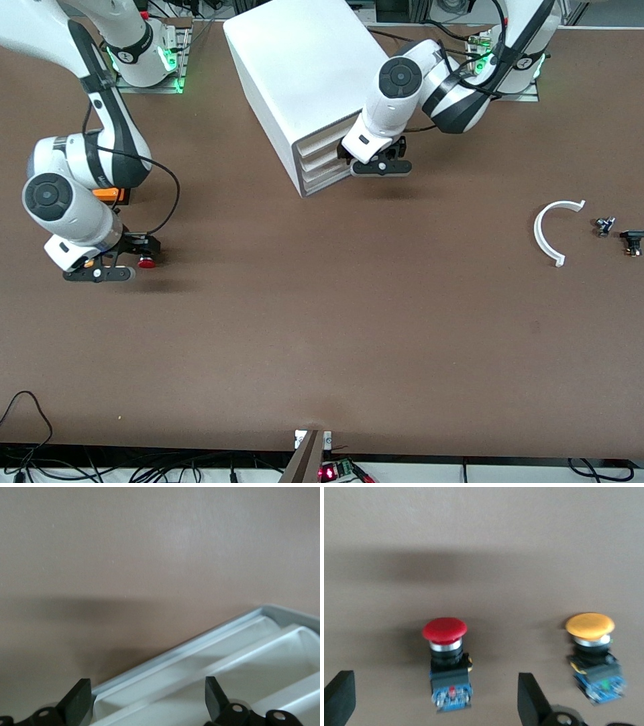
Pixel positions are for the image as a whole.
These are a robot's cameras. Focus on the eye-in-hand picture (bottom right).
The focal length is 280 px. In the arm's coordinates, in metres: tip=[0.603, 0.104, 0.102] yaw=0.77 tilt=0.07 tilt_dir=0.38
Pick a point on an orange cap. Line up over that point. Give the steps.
Orange cap: pixel (590, 625)
Where the gripper would land: (438, 639)
Error right in the image: about 0.137 m
Error up in the image: about 0.004 m
Image right, in the arm's axes = (cos(yaw), sin(yaw)) = (cos(0.77), sin(0.77)) = (0.718, 0.696)
Image up, in the arm's axes = (-sin(yaw), cos(yaw)) = (-0.696, 0.718)
Move = error right * image right + error up * image up = 0.137 * (0.718, 0.696) + 0.004 * (-0.696, 0.718) = (0.096, 0.098) m
Goal = tip + move = (0.603, 0.104) + (0.096, 0.098) = (0.699, 0.202) m
Distance to move = sqrt(0.096^2 + 0.098^2) = 0.137 m
Lined up before the move (within 0.02 m)? 0.137 >= 0.02, so no
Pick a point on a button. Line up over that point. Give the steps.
Button: pixel (447, 660)
Where the gripper would land: (438, 639)
Error right in the image: about 0.007 m
Error up in the image: about -0.021 m
Image right, in the arm's axes = (cos(yaw), sin(yaw)) = (cos(0.77), sin(0.77)) = (0.718, 0.696)
Image up, in the arm's axes = (-sin(yaw), cos(yaw)) = (-0.696, 0.718)
Move = error right * image right + error up * image up = 0.007 * (0.718, 0.696) + (-0.021) * (-0.696, 0.718) = (0.020, -0.010) m
Goal = tip + move = (0.603, 0.104) + (0.020, -0.010) = (0.623, 0.094) m
Distance to move = sqrt(0.020^2 + (-0.010)^2) = 0.022 m
Lined up before the move (within 0.02 m)? 0.022 >= 0.02, so no
